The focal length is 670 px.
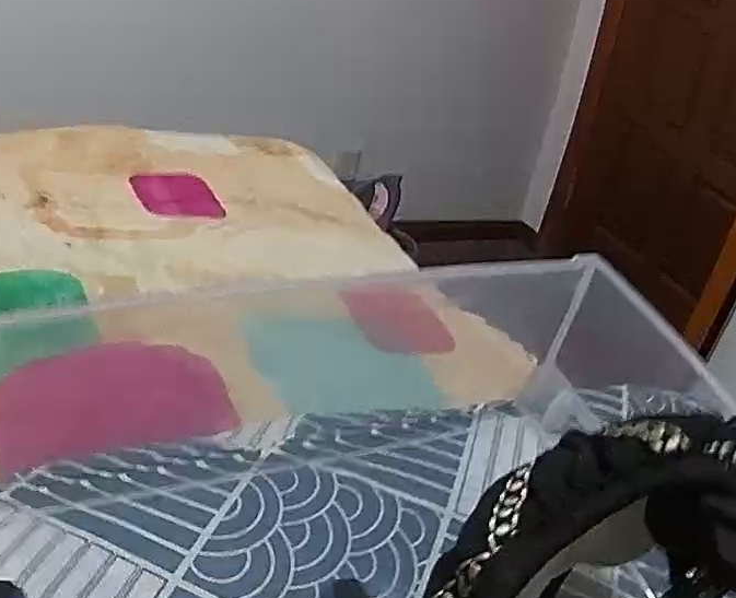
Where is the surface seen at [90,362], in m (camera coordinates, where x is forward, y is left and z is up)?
(0.188, 0.082, -0.018)

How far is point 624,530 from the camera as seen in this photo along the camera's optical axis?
0.477 ft

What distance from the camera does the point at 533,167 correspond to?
237.5 centimetres

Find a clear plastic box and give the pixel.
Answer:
(581, 291)

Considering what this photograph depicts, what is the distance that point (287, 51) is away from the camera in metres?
1.592

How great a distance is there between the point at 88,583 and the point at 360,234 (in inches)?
23.50

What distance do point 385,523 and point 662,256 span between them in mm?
2022

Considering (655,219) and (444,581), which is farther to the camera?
(655,219)

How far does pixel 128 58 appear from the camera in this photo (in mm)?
1360

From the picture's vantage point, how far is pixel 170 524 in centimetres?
20.6

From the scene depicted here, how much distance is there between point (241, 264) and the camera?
59.8 cm

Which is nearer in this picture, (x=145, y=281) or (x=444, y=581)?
(x=444, y=581)

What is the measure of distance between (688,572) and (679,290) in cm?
201.8

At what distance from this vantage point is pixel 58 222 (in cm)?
55.0

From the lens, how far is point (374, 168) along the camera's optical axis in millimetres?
1953

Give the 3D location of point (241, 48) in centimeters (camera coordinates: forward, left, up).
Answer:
(151.2, 26.6, 60.2)

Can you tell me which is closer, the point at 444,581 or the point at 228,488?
the point at 444,581

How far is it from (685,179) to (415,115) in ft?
2.789
